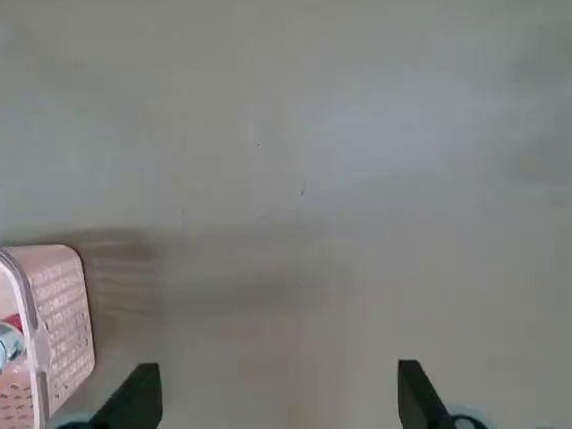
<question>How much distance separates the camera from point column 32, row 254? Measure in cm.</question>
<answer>56 centimetres.</answer>
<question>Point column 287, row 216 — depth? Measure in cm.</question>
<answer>63 centimetres.</answer>
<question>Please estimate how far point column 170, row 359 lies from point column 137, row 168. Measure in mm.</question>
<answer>320 millimetres.</answer>
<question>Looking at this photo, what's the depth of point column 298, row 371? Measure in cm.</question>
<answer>66 centimetres.</answer>
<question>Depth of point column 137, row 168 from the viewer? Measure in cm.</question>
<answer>65 centimetres.</answer>
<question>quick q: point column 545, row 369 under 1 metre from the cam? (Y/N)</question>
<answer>Y.</answer>
